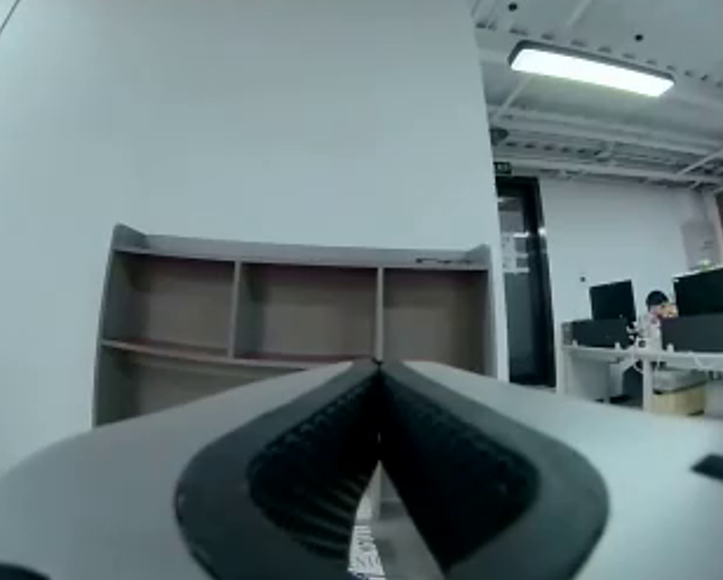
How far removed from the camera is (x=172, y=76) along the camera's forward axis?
2.991ft

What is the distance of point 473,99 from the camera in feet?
3.215

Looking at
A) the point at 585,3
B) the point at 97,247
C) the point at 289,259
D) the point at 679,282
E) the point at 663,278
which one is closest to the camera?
the point at 289,259

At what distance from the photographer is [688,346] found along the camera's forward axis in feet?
7.010

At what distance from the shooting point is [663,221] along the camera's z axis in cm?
411.6

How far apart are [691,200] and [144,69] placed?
6714mm

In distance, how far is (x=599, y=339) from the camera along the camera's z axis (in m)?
3.276

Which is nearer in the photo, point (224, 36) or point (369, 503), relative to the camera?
point (369, 503)

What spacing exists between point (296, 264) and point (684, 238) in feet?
19.403

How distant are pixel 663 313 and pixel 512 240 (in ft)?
6.187

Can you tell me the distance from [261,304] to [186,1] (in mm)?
1129

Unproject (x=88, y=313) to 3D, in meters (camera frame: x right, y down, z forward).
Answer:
(-0.739, 0.105, 0.864)

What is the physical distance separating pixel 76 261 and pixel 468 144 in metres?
1.199

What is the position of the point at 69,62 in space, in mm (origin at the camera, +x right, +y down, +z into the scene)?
(-1081, -731, 884)

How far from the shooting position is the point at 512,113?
2.593m

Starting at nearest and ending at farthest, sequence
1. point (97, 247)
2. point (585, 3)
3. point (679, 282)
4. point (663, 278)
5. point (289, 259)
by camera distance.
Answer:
1. point (289, 259)
2. point (97, 247)
3. point (585, 3)
4. point (679, 282)
5. point (663, 278)

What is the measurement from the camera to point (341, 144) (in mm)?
936

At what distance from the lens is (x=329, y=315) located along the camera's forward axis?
90.4 cm

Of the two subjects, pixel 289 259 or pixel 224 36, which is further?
pixel 224 36

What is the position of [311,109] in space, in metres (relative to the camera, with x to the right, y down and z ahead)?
(-0.154, -0.521, 0.935)

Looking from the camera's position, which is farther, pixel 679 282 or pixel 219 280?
pixel 679 282

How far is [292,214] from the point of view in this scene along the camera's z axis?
91.5 cm

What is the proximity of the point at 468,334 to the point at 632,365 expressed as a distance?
358.0cm
